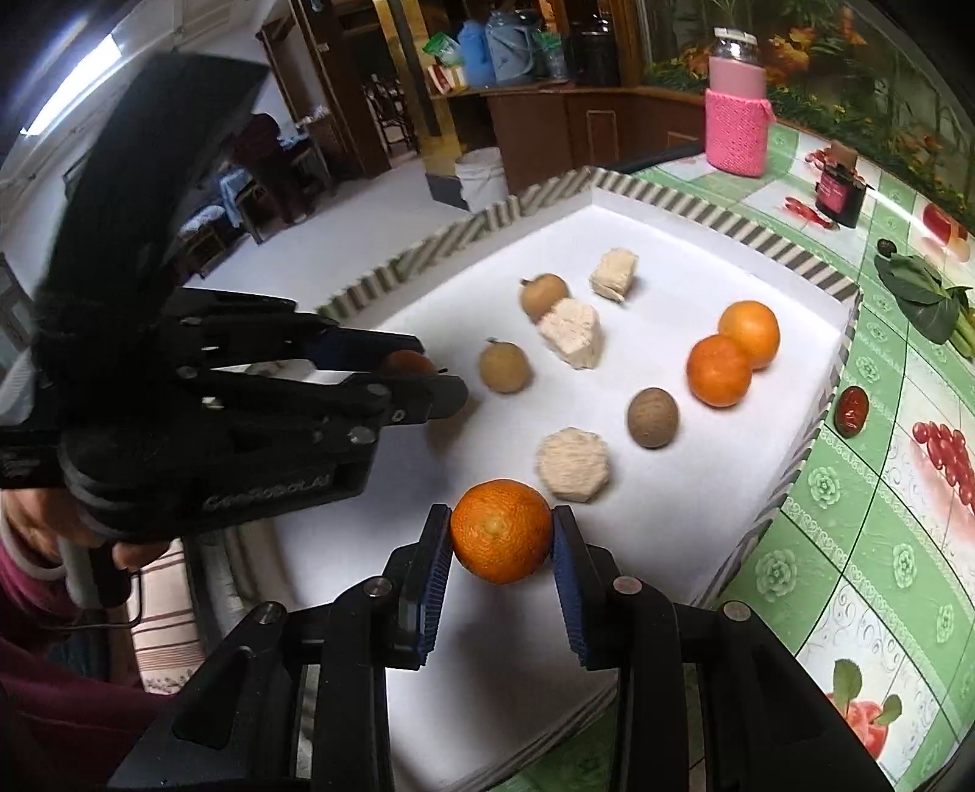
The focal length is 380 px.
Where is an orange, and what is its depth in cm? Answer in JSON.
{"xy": [503, 521], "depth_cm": 10.3}
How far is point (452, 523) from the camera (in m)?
0.111
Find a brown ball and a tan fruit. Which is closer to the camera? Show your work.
Brown ball: pixel (651, 416), depth: about 13.3 cm
Tan fruit: pixel (540, 292), depth: about 17.9 cm
Compare the depths: 13.3 < 17.9
Answer: brown ball
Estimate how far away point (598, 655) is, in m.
0.064
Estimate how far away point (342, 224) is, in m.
2.308
